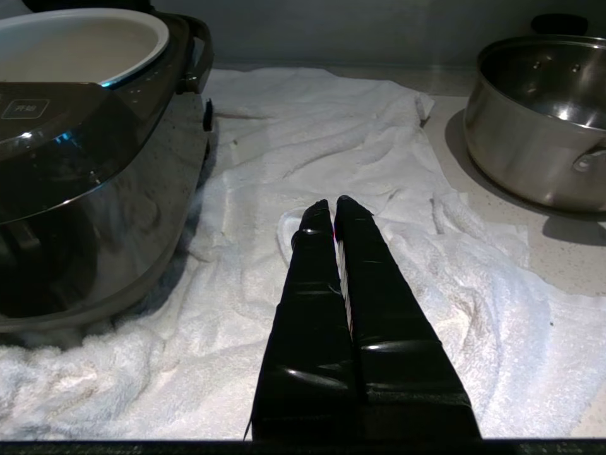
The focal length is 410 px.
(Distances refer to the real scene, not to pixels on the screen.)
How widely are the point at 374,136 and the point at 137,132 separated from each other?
13.06 inches

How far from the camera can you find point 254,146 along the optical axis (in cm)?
51.0

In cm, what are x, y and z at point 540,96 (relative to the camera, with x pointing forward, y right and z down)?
(52.5, 30.8, -17.0)

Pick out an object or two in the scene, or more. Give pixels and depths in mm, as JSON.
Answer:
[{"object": "towel", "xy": [469, 303], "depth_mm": 309}]

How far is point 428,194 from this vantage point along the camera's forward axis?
440 millimetres

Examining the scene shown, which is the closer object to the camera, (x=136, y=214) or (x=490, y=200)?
(x=136, y=214)

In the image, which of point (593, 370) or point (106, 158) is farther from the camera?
point (593, 370)

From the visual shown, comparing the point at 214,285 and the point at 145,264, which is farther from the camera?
the point at 214,285

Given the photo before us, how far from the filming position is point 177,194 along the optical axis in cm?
33.1

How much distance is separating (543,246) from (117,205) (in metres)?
0.389

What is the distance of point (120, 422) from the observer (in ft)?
0.927

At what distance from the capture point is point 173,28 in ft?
1.237

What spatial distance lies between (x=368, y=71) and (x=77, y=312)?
54.2cm

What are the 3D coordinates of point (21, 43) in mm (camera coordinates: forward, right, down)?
(430, -297, -194)

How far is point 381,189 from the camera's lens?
0.455 meters

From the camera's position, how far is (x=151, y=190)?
28.6 cm

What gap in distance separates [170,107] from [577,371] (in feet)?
1.217

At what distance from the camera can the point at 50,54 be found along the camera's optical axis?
1.467 ft
